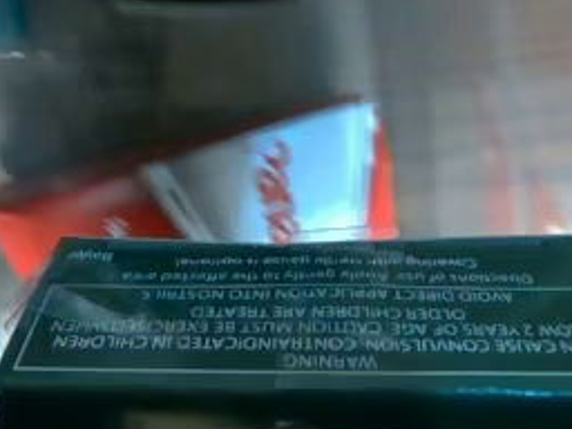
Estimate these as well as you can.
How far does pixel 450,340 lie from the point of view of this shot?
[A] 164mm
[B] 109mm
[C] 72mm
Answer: [C] 72mm
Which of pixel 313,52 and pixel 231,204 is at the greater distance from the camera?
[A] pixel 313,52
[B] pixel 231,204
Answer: [A] pixel 313,52
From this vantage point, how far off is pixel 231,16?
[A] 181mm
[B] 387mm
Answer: [A] 181mm
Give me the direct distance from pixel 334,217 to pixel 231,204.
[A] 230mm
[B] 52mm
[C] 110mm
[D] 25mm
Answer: [D] 25mm
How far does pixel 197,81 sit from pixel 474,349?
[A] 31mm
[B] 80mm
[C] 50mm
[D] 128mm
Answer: [D] 128mm
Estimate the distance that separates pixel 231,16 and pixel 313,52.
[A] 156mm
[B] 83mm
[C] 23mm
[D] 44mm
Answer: [C] 23mm
